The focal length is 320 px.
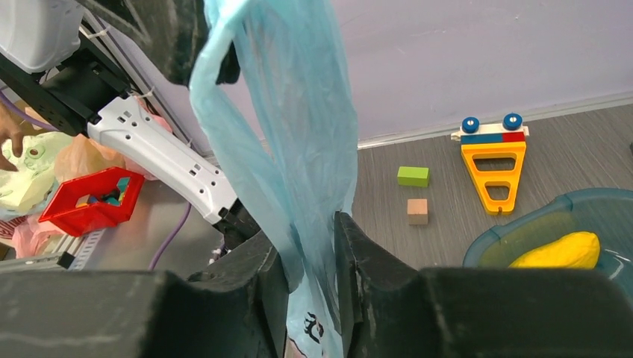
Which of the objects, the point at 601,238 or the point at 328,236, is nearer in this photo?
the point at 328,236

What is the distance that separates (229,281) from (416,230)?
1.555 feet

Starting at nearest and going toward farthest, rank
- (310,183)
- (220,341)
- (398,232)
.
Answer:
(220,341)
(310,183)
(398,232)

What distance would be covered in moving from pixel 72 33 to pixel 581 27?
738 millimetres

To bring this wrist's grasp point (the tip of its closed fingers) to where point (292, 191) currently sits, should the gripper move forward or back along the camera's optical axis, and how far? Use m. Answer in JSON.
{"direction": "back", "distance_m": 0.040}

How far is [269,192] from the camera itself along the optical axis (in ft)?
0.335

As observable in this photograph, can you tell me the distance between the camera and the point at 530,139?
0.562 metres

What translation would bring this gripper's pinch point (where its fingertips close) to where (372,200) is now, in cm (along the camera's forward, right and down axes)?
(42.2, 10.0, 1.9)

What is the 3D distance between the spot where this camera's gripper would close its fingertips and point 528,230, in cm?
35.8

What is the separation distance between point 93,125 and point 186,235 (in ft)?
1.064

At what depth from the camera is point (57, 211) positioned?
73.7 cm

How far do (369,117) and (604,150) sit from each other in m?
0.408

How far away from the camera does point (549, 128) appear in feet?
1.854

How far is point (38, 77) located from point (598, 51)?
0.846 meters

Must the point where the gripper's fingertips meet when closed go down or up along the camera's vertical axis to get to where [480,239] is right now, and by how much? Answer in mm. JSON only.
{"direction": "down", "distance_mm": 53}

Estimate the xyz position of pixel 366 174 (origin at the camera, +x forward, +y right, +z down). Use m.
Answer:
(0.616, 0.091, -0.010)

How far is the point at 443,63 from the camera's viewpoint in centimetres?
60.7

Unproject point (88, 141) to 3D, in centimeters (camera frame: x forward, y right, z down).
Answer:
(75.4, -54.2, -9.1)

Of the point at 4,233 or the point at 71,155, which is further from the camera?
the point at 4,233

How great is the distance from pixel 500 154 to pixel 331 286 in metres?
0.501

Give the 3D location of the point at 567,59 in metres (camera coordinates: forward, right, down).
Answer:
(0.586, 0.458, -0.222)

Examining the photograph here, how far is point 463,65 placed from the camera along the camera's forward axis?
0.608 meters

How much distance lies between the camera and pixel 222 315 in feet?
0.162

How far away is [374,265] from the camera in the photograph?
8.2 cm

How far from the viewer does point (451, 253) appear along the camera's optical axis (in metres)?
0.466

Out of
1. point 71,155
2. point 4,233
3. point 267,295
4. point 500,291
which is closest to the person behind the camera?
point 500,291
